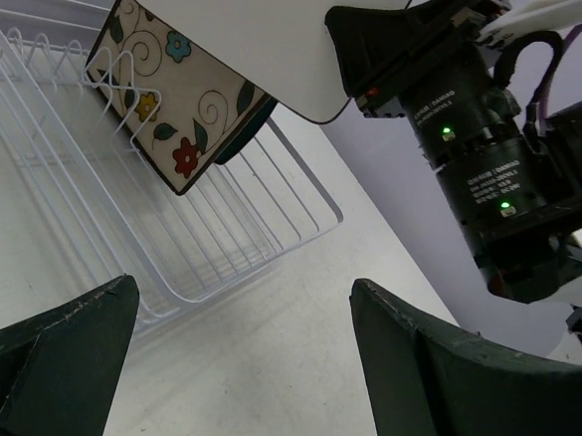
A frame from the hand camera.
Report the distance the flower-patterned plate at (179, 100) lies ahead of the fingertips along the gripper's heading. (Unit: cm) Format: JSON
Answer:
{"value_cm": 31.1}
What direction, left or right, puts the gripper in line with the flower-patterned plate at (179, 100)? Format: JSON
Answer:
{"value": "left"}
